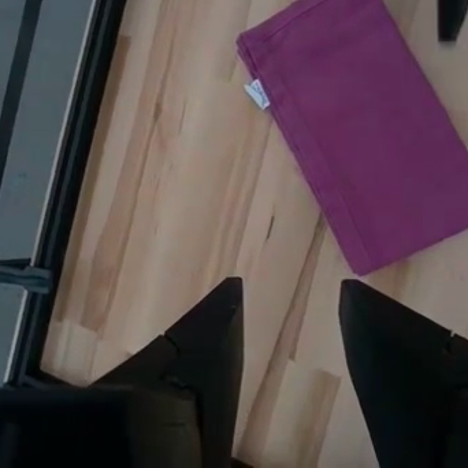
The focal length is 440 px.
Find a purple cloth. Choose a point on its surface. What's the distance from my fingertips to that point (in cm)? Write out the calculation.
Where the fingertips would meet: at (292, 303), depth ~ 11.0 cm
Purple cloth: at (359, 112), depth ~ 35.7 cm
Ahead = object depth - fingertip depth = 35.7 - 11.0 = 24.7 cm
Right of the fingertips ~ 7.7 cm
Down from the fingertips ~ -11.0 cm
Distance = sqrt(ahead**2 + right**2 + down**2) = sqrt(24.7**2 + 7.7**2 + (-11.0)**2) = 28.1 cm
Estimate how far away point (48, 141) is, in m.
1.480
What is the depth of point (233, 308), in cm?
8.8
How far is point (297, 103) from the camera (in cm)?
37.0
